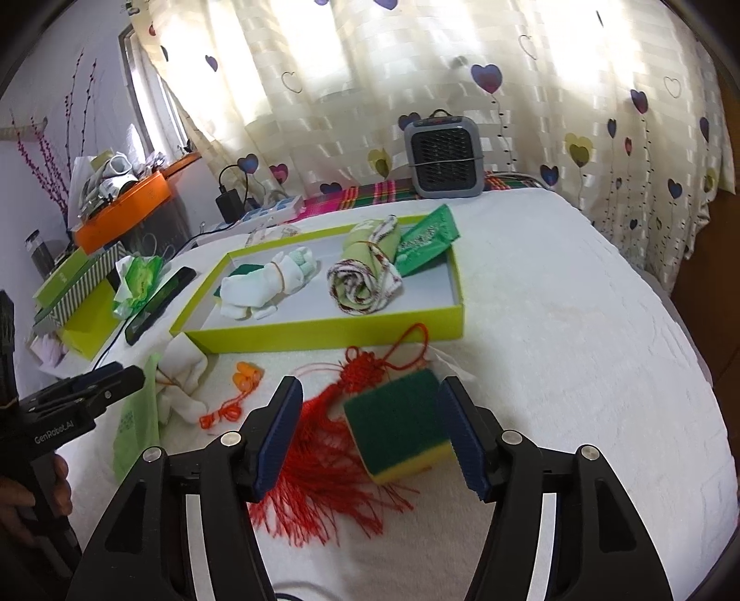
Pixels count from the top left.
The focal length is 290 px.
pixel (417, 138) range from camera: 37 cm
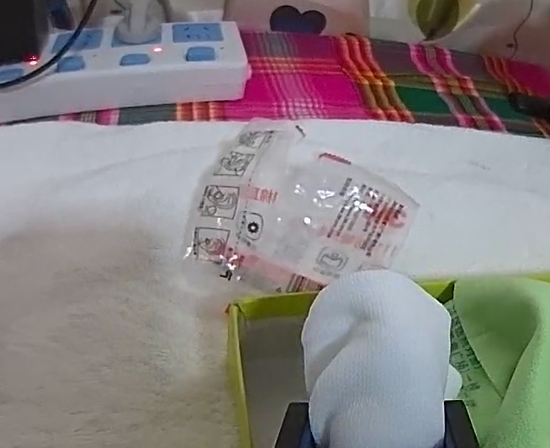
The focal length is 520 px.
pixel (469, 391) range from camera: 14 cm
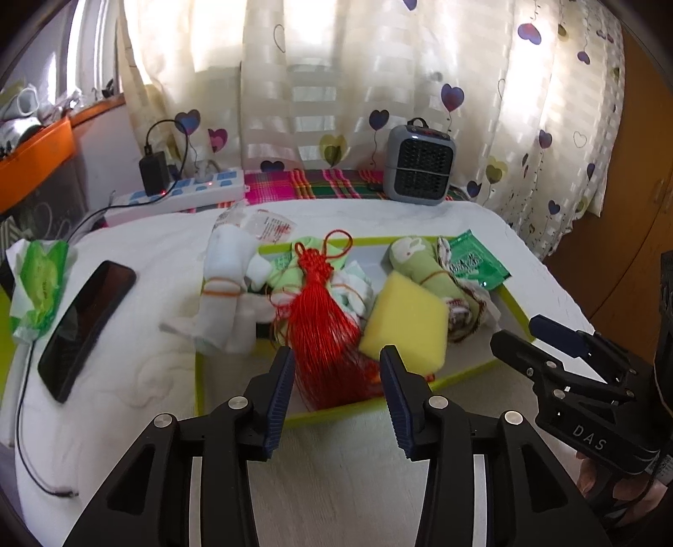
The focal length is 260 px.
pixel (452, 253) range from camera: 27 cm
